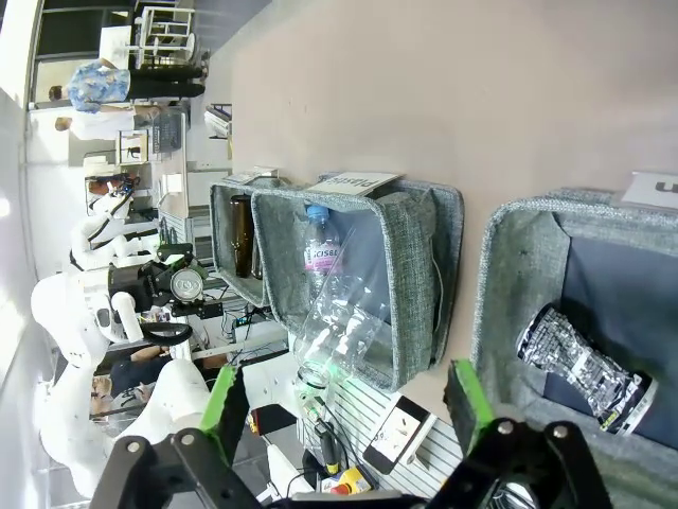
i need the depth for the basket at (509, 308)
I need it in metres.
Close to 0.316 metres.
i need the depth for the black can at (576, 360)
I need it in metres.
Close to 0.252 metres.
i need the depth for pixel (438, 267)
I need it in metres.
Close to 0.404 metres.
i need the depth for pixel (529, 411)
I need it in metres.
Close to 0.328 metres.
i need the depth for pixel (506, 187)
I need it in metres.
Close to 0.339 metres.
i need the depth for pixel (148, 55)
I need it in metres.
Close to 3.605 metres.
